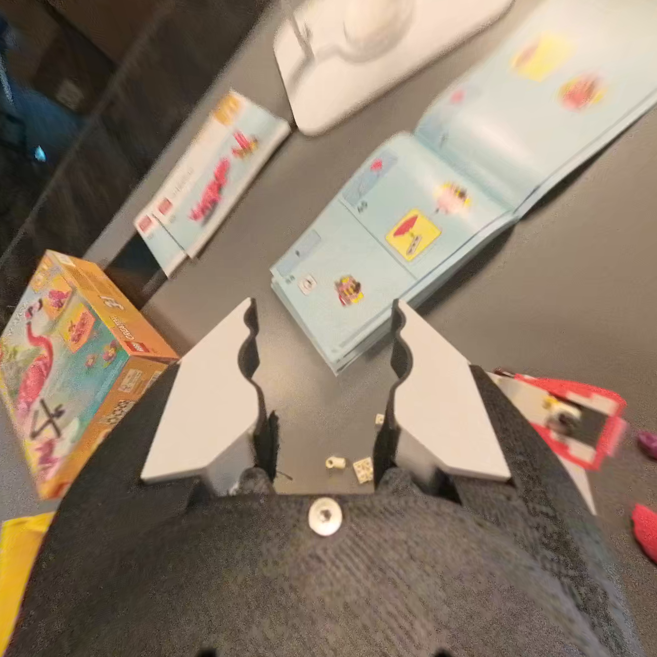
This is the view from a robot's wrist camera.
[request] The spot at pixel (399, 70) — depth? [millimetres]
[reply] 271 mm
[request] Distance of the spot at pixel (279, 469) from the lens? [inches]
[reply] 10.5 in
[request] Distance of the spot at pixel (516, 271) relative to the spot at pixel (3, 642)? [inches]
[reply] 20.9 in
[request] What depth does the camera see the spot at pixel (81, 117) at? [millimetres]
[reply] 2065 mm
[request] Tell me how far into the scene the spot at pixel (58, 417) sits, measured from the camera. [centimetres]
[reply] 31.1 cm
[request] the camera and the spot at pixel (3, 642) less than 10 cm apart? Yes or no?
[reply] no
